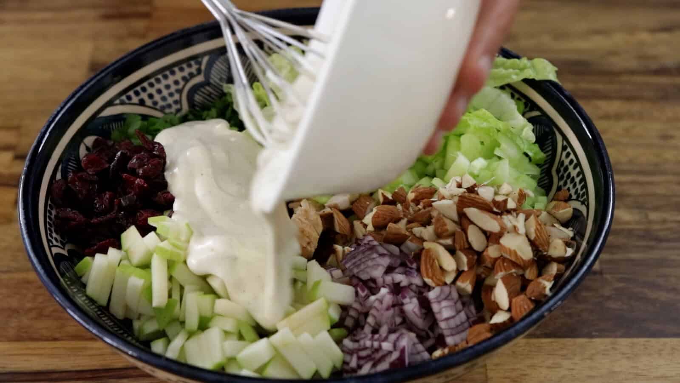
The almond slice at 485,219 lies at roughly 17.7in from the camera.
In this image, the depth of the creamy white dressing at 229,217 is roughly 18.4in.
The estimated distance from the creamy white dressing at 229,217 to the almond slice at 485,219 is 5.0in.
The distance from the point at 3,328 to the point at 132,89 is 5.9in.
